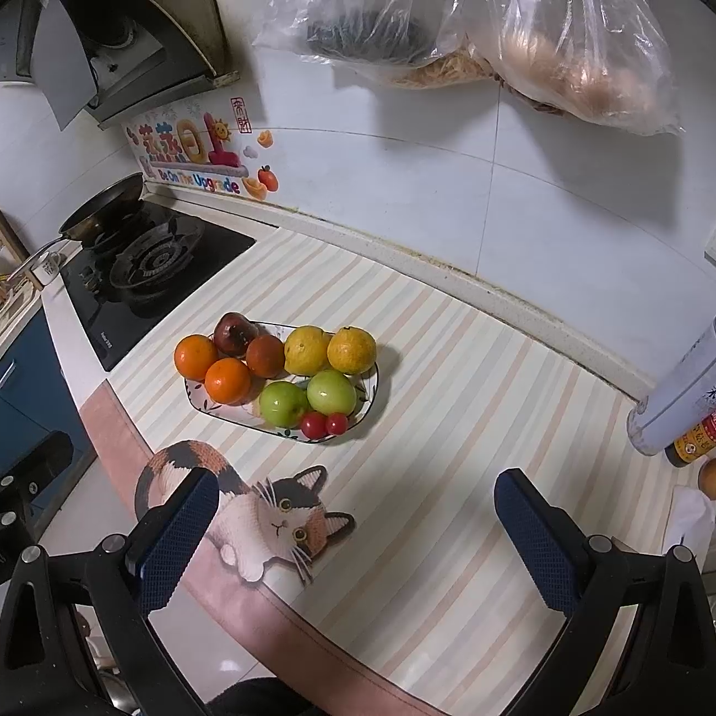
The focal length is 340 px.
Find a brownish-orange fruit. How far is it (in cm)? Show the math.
Location: (264, 356)
Edges: (265, 334), (265, 377)
Apparent size = 377 - 334 = 43 px
Actual size ≈ 5.6 cm
Depth = focal length × actual size / apparent size = 340 × 5.6 / 43 = 44.3 cm
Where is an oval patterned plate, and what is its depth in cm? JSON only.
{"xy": [245, 413], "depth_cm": 42.5}
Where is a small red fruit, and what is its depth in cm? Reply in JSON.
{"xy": [313, 426], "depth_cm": 37.5}
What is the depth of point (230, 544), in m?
0.347
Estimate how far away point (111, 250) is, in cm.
74.7
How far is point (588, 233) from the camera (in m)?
0.296
